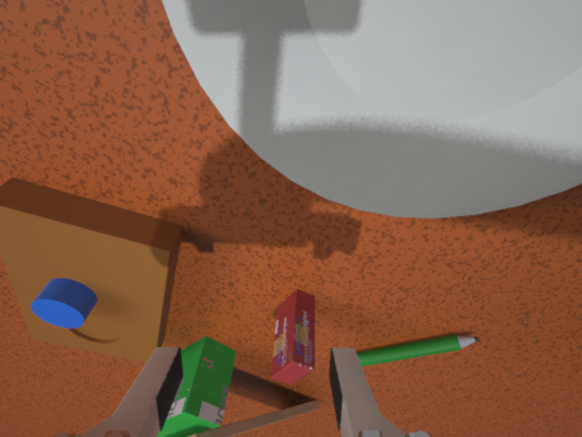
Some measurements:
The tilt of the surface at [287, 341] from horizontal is 90°.
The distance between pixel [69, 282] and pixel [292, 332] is 145 mm.
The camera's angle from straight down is 40°.
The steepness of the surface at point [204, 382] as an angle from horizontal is 90°.
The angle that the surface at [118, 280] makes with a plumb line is 90°.
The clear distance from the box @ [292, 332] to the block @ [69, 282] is 80 mm.
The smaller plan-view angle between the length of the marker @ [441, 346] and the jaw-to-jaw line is 29°.
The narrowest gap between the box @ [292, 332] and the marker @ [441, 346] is 69 mm.
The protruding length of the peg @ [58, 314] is 16 mm.
